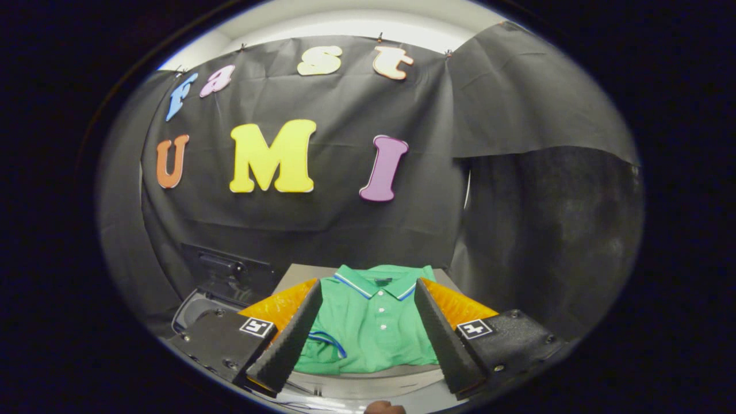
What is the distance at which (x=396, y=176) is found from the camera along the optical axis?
2.477 feet

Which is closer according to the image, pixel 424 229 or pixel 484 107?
pixel 484 107

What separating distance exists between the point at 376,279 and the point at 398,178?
0.521 m

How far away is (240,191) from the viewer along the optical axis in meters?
0.636

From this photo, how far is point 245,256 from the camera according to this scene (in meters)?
0.709

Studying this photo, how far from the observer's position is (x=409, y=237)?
2.669ft

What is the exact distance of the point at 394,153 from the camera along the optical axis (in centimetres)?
72.7

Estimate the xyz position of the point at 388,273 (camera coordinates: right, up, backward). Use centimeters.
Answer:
(3.5, -16.7, -39.1)

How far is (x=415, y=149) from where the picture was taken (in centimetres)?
74.4

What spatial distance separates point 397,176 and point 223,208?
0.811 m

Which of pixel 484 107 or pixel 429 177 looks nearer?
pixel 484 107

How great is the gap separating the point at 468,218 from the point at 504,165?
13.56 inches

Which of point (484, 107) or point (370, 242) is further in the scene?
point (370, 242)

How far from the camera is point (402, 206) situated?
2.574ft

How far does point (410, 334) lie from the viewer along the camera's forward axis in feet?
0.642

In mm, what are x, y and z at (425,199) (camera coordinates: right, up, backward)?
(227, 49, -788)

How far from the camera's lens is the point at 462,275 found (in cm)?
80.1

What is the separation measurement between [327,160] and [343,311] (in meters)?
0.611

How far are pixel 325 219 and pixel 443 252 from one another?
0.586m

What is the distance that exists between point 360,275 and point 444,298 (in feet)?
0.884

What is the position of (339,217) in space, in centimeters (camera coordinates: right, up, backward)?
(-13.8, -4.1, -75.2)
